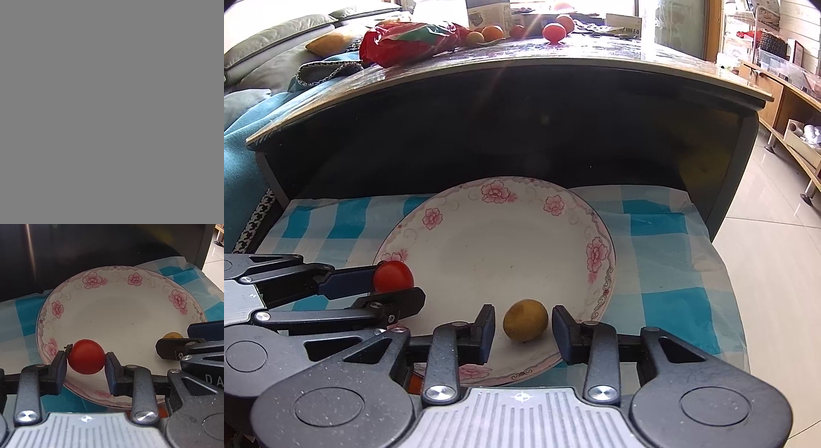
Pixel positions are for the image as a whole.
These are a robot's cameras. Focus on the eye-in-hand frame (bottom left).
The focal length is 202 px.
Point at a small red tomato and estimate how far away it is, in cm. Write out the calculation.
Location: (85, 356)
Endpoints: (79, 373), (95, 342)
Size in pixels = √((95 − 79)² + (373 − 342)²) = 35 px
Real size ≈ 2.5 cm
Distance from the camera = focal length × real size ÷ size in pixels = 202 × 2.5 ÷ 35 = 14.4 cm
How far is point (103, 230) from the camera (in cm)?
23.2
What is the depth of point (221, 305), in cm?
24.1
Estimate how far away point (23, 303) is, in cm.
23.9
